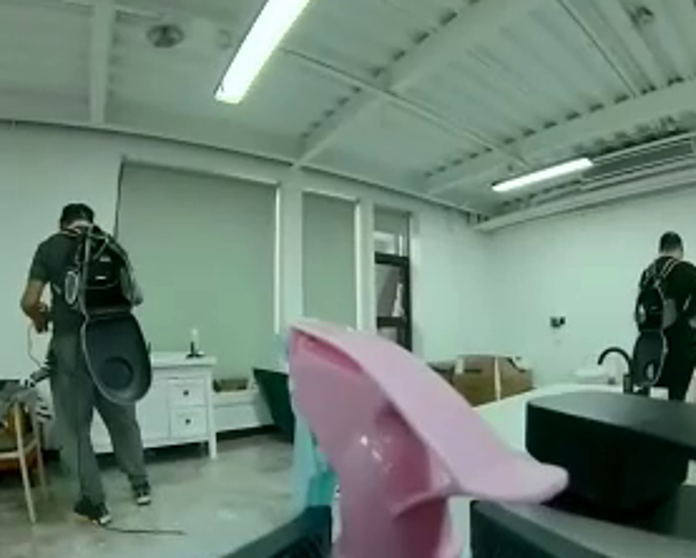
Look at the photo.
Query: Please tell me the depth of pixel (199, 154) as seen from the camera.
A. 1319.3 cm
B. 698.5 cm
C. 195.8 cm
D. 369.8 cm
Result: D
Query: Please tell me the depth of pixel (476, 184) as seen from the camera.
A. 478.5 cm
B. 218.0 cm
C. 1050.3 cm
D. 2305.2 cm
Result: A
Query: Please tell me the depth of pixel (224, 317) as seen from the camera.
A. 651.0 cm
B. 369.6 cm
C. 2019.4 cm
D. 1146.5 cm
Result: B
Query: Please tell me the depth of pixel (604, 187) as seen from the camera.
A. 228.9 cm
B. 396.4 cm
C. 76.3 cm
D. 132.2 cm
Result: B
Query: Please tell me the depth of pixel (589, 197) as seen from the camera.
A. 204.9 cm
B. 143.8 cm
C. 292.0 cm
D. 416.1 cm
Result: D
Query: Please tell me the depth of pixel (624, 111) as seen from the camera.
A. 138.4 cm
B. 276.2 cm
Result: B
